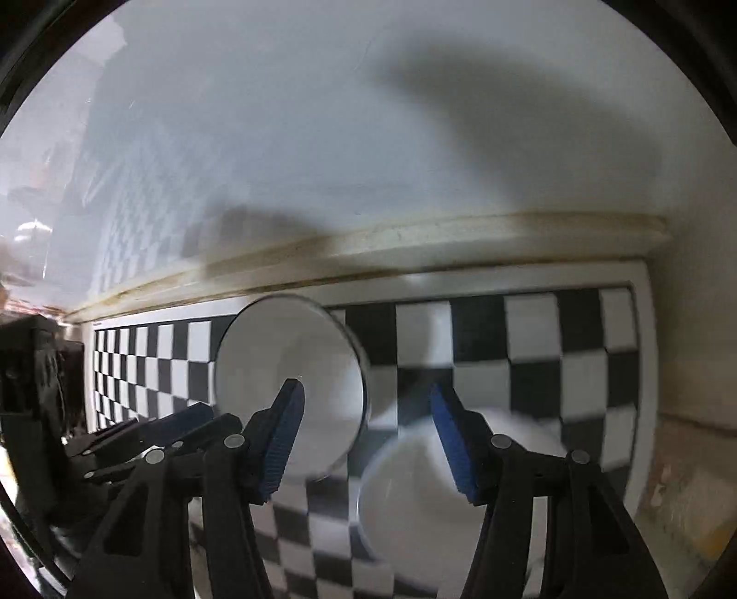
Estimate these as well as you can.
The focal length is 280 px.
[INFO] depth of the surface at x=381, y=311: 21cm
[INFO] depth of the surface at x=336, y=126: 10cm
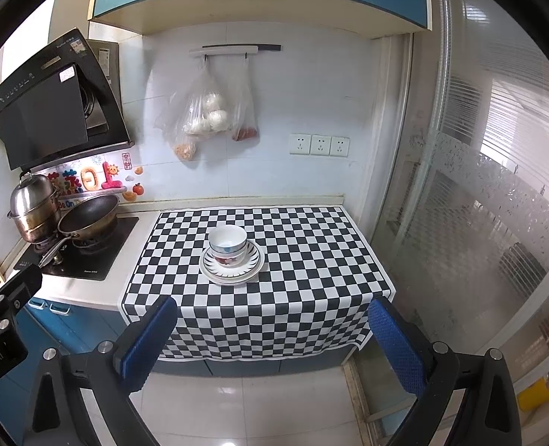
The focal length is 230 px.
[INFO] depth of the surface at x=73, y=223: 70cm
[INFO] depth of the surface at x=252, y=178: 98cm
